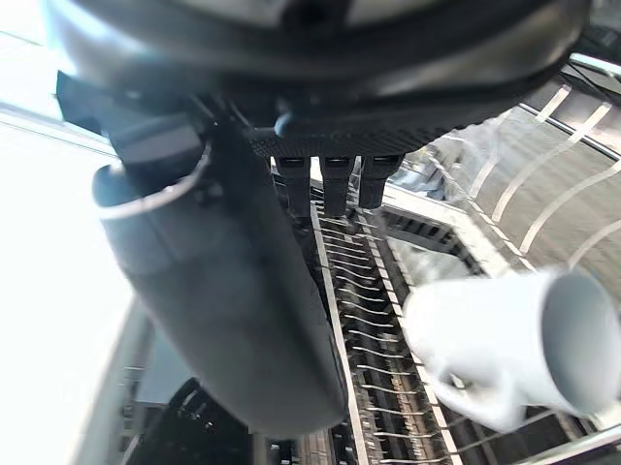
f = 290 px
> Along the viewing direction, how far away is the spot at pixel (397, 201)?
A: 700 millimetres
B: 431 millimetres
A
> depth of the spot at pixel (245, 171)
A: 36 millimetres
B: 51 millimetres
B
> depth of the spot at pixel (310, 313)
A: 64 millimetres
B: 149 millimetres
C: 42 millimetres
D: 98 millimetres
A
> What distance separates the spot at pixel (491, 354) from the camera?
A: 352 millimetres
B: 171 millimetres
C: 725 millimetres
B
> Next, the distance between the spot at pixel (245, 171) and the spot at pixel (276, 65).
17 millimetres
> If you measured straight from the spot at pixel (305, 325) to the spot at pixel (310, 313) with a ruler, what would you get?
3 millimetres
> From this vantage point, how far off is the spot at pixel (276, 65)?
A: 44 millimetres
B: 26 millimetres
A
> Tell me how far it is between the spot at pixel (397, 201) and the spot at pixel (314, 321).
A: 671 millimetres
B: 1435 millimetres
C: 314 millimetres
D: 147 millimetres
A
